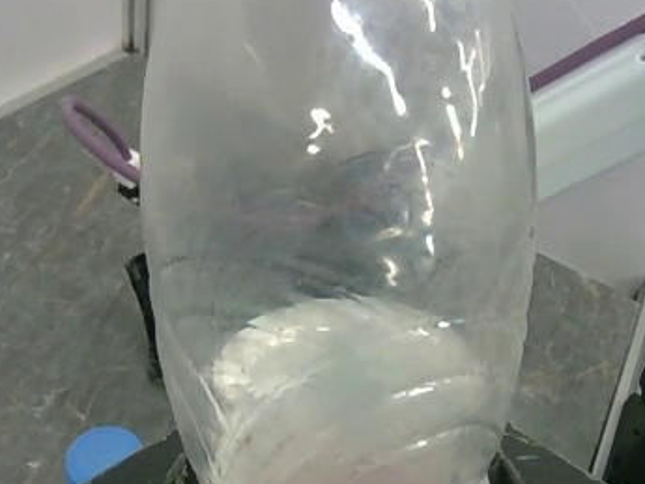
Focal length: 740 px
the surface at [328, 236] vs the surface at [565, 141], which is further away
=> The surface at [565, 141].
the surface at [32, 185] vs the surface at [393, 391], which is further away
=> The surface at [32, 185].
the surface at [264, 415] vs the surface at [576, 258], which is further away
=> The surface at [576, 258].
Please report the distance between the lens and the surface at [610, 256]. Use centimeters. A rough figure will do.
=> 85 centimetres.
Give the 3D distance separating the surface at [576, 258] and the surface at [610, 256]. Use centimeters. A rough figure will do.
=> 4 centimetres.
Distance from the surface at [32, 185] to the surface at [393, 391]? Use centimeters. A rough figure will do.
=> 73 centimetres.
